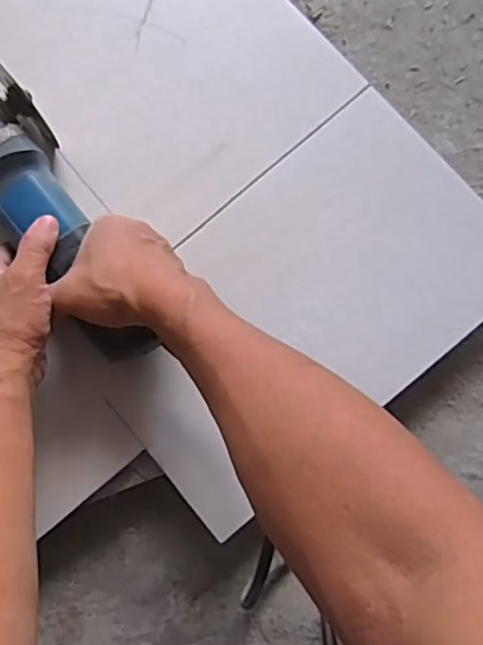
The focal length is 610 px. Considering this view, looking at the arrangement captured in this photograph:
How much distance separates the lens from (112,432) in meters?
0.514

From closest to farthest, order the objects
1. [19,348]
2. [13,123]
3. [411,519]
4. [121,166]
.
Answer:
[411,519], [19,348], [13,123], [121,166]

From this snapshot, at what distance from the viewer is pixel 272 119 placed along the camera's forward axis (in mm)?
546

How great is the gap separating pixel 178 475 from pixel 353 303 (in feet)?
0.683

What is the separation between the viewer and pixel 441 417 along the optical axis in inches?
22.94

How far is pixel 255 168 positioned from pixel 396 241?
5.30 inches

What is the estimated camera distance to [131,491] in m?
0.556

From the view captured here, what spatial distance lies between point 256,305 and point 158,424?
5.20 inches

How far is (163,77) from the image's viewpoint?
0.544m

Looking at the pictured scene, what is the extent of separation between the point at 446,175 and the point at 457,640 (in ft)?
1.349

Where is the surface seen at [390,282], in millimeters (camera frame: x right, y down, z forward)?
(123, -35, 543)

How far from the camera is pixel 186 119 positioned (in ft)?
1.783

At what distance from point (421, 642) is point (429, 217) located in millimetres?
377

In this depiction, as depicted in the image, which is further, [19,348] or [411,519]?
[19,348]

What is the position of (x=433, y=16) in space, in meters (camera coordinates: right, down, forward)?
(0.178, -0.291, 0.601)

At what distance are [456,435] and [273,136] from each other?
1.018ft

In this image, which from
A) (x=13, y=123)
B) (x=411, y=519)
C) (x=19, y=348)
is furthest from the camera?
(x=13, y=123)

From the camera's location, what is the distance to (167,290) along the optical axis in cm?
39.6

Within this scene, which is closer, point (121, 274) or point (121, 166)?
point (121, 274)

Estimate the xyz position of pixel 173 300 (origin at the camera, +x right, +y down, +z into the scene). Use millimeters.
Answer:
(-45, -15, 390)

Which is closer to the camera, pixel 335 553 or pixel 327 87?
pixel 335 553

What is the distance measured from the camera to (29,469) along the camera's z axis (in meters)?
0.386

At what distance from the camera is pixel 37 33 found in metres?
0.537
